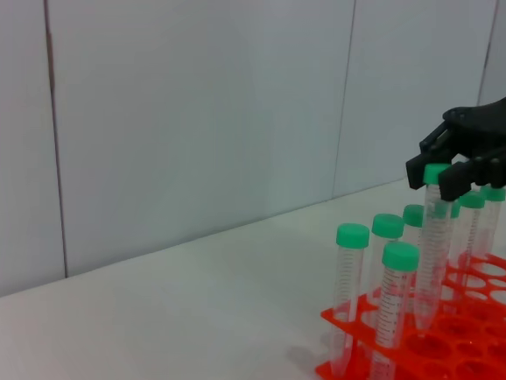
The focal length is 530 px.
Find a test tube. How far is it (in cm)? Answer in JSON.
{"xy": [432, 254], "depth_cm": 34.7}
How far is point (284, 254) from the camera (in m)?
0.58
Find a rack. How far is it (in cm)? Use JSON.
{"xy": [474, 355], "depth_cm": 34.1}
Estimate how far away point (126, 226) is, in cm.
54.2
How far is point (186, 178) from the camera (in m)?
0.58
